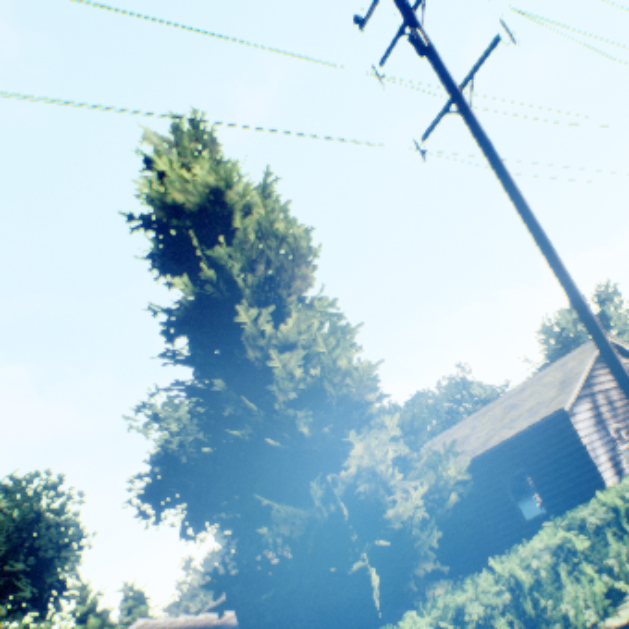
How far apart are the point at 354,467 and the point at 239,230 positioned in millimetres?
9314

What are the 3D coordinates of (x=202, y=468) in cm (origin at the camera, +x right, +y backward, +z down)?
(-372, -2071, 543)

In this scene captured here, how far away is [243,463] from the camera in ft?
56.3

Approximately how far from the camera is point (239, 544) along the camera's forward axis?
5269 cm

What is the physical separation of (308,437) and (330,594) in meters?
4.88

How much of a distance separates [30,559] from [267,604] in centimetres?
2639

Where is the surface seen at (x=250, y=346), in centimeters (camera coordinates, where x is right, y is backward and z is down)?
(-178, -1839, 109)

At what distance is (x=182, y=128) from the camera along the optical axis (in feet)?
77.2

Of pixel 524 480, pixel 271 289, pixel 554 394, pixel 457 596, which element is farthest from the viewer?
pixel 524 480

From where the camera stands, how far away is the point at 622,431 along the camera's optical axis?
18.0m

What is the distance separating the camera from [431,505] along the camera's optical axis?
56.2 feet

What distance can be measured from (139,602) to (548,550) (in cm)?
6013

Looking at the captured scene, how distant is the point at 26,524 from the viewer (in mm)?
38329

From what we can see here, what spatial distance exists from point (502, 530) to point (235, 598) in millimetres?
8458

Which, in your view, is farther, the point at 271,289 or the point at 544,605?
the point at 271,289

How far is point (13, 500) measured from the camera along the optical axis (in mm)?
39494

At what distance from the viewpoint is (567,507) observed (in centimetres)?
1621

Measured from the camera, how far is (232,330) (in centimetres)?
1970

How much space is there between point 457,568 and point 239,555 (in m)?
36.0

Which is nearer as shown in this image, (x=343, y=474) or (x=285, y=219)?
(x=343, y=474)

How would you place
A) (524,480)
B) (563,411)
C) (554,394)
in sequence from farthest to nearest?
(524,480) → (554,394) → (563,411)

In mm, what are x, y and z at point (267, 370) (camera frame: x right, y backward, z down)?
(-1396, -19579, 1939)

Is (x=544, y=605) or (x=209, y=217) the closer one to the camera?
(x=544, y=605)
